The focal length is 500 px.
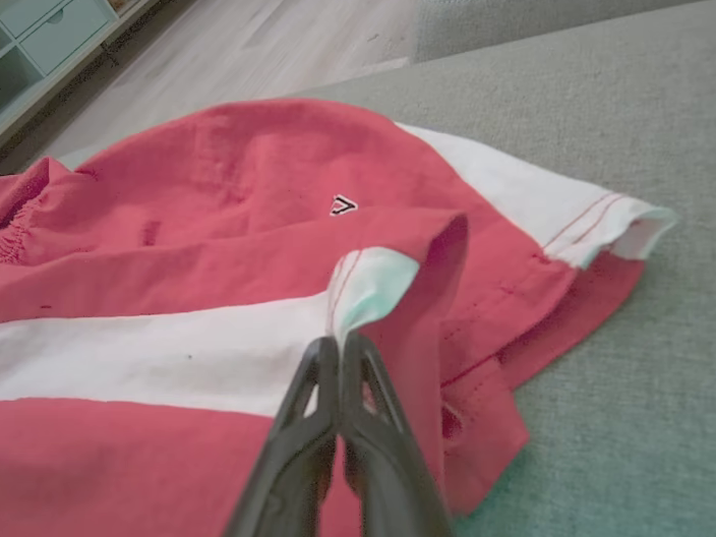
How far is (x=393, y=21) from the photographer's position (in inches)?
53.93

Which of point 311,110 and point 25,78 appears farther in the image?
point 25,78

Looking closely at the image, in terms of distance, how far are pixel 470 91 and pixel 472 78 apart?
14mm

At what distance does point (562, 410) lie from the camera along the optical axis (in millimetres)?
129

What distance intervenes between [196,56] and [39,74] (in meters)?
0.60

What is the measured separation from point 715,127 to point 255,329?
0.17 metres

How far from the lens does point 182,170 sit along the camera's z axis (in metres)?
0.23

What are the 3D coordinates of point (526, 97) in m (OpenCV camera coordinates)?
(0.076, -0.078, 0.239)

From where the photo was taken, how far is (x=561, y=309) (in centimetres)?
14.6

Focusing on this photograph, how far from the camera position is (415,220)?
14.4 centimetres

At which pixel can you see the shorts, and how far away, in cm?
(90,455), 14.0 cm

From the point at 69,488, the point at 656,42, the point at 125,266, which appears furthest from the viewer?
the point at 656,42

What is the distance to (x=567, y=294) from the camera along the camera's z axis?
0.483ft

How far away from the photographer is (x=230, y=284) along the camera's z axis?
0.17 m

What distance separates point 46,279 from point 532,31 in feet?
1.39

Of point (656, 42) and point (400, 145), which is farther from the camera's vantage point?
point (656, 42)

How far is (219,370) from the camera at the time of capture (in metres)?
0.15

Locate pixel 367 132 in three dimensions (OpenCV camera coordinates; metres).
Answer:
(0.004, -0.053, 0.202)
